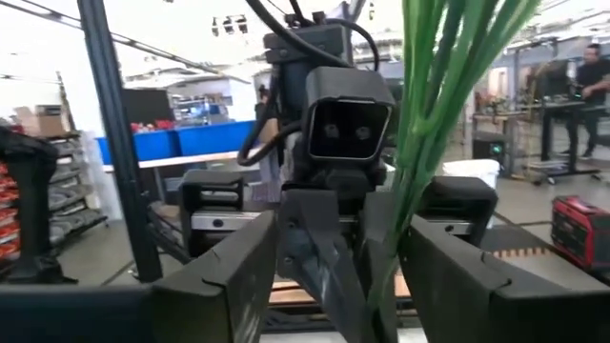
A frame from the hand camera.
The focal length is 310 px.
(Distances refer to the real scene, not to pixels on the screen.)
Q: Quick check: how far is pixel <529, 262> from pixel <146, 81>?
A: 4.59 m or so.
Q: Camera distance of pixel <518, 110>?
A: Approximately 4.01 m.
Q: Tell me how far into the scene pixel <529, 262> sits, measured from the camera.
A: I'd estimate 2.17 m.
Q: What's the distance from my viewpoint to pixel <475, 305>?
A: It's roughly 0.06 m from the lens.
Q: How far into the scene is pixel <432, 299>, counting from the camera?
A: That's 0.08 m.
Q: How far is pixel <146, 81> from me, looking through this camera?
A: Maybe 4.07 m.
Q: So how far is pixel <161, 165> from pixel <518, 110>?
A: I'd say 4.28 m.
